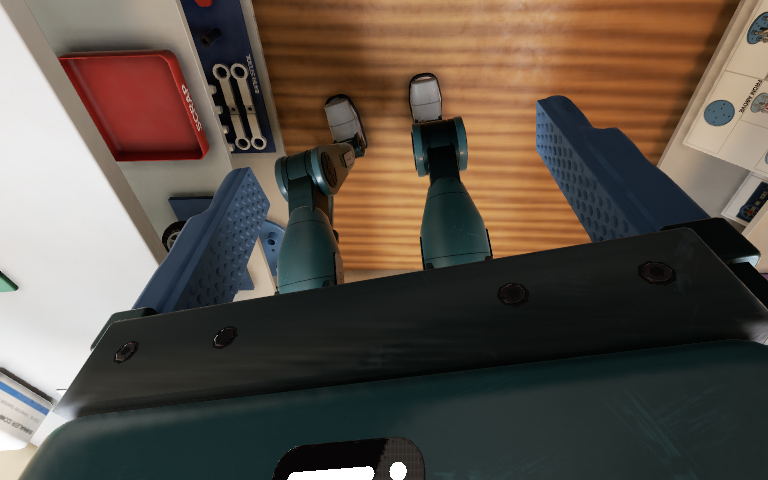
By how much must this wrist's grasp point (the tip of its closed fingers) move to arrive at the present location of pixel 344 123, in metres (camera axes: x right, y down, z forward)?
(-0.121, -0.316, 0.978)

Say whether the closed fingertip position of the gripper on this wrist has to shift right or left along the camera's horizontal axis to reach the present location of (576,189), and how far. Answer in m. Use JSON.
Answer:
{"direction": "right", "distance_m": 0.053}

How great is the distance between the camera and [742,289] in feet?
0.17

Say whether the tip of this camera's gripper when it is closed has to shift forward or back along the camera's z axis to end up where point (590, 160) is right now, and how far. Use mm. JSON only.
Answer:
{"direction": "back", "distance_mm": 49}

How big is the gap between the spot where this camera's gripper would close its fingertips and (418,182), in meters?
1.21

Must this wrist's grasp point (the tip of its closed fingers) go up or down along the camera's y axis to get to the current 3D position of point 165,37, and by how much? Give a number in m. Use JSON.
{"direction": "up", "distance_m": 0.299}

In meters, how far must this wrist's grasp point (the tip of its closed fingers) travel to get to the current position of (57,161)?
0.41

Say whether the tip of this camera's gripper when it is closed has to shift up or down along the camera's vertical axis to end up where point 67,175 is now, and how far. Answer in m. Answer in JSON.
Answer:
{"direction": "up", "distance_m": 0.035}

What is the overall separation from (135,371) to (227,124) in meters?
1.15

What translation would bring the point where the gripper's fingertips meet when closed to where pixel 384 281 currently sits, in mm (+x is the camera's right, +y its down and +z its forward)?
(-2, 40, -81)

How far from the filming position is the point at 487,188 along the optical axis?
1352 mm

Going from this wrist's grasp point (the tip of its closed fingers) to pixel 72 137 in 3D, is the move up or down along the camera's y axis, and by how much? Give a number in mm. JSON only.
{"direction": "up", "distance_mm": 67}

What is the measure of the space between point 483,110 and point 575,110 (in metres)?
1.13

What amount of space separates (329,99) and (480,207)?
2.182 feet

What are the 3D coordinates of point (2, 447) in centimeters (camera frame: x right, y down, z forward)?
(-67.4, 36.6, 66.5)

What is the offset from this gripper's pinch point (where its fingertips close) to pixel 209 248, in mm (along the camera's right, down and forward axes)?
(-57, 35, -32)

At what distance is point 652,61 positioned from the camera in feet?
3.49

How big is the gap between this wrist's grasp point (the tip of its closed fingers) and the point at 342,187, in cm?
122.4

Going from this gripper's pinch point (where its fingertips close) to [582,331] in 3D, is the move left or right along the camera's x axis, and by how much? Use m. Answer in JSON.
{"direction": "right", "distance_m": 0.025}

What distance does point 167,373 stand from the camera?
0.07 m
